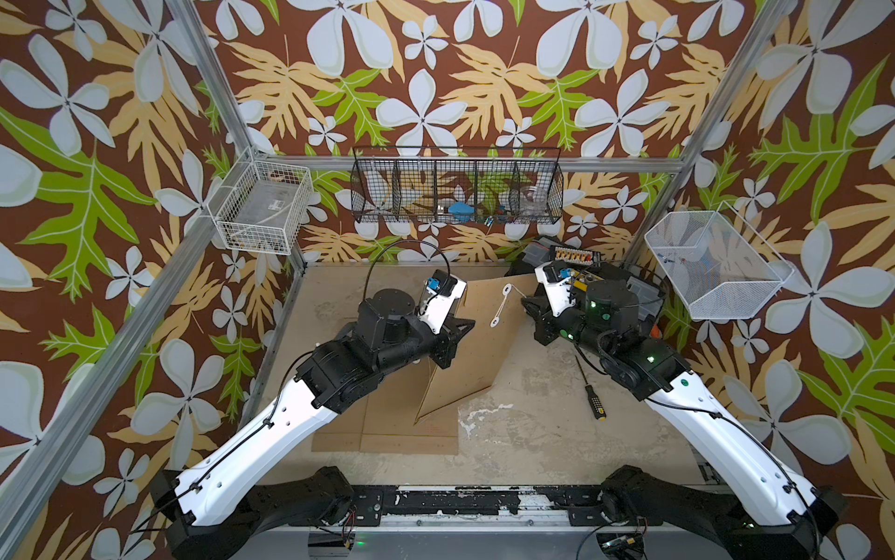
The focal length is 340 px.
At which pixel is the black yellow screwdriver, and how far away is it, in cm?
(597, 405), 88.2 cm
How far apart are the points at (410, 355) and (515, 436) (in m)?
0.496
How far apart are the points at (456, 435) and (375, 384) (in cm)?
47.5
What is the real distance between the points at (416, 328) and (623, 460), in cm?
70.1
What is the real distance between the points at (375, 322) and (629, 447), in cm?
76.7
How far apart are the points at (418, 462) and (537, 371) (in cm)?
40.6
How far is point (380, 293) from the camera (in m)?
0.457
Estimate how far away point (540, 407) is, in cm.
90.3
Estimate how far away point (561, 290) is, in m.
0.588
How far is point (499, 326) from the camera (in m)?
0.674
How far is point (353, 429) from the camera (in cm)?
85.8
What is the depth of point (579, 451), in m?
0.835
